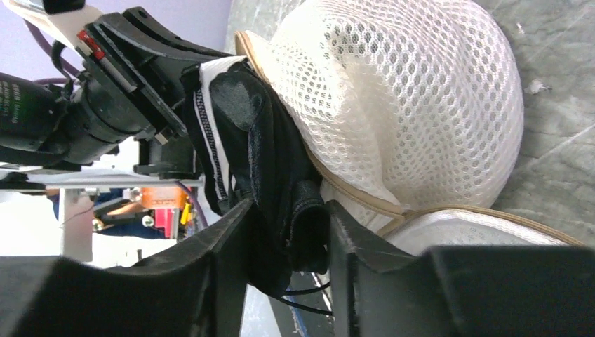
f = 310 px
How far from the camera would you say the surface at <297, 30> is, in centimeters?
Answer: 14.2 cm.
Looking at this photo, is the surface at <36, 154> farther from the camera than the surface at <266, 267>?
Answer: Yes.
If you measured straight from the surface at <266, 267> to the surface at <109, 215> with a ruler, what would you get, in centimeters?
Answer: 141.6 cm.
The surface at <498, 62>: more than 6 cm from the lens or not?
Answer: Yes.
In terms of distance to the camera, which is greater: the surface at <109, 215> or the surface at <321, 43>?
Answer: The surface at <109, 215>.
